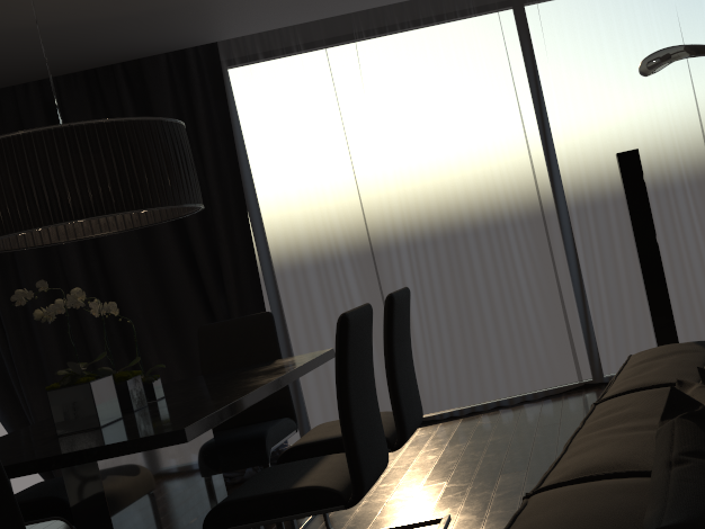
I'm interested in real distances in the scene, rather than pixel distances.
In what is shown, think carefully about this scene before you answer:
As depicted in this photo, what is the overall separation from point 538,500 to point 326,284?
480cm

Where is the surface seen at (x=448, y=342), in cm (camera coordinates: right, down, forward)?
(60, 49, 621)

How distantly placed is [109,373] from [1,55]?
8.66ft

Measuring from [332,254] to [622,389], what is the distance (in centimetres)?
414

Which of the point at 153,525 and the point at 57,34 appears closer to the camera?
the point at 153,525

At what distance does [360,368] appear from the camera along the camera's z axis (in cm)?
310

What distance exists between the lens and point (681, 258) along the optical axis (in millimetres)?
5989

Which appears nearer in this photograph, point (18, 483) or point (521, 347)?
point (521, 347)

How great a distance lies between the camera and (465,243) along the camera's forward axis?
623 centimetres

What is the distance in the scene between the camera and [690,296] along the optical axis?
599cm

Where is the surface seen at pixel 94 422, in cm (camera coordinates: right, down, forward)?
(-81, 50, 334)

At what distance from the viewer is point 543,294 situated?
6.15 m

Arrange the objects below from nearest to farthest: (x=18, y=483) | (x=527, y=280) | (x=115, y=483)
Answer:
(x=115, y=483) < (x=527, y=280) < (x=18, y=483)

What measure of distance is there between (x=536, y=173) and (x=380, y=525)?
8.98 feet

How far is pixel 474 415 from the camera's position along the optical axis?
617cm

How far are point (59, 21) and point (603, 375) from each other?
143 inches

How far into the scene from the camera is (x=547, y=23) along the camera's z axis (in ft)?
20.0

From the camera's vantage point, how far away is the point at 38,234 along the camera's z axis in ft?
11.7

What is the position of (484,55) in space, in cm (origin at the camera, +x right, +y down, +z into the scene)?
(82, -129, 610)

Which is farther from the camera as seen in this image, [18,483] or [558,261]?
[18,483]

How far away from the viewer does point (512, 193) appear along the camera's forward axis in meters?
6.17

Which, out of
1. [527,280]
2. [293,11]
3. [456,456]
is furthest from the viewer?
[527,280]

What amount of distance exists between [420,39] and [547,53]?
0.80 meters
